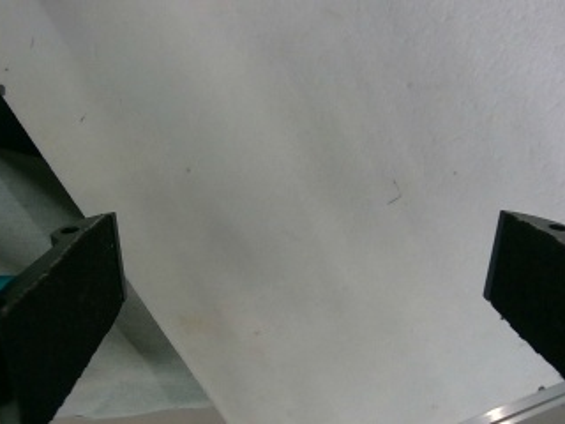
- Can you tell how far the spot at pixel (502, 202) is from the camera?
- 14.1cm
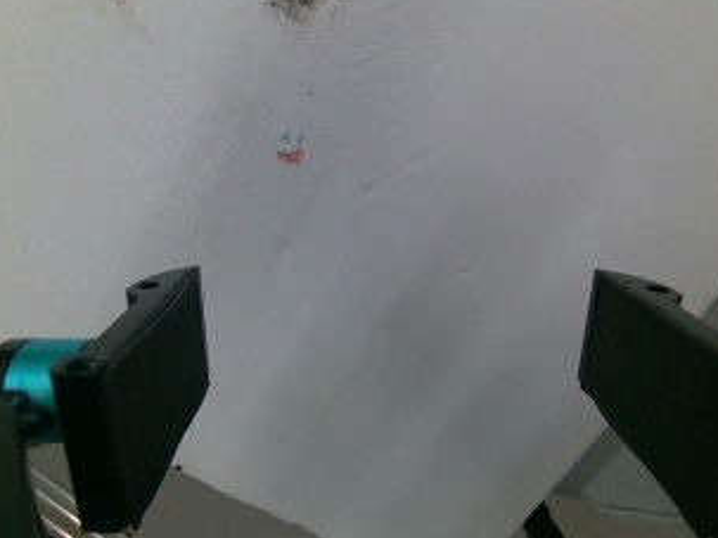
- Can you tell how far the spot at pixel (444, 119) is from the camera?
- 17.1cm
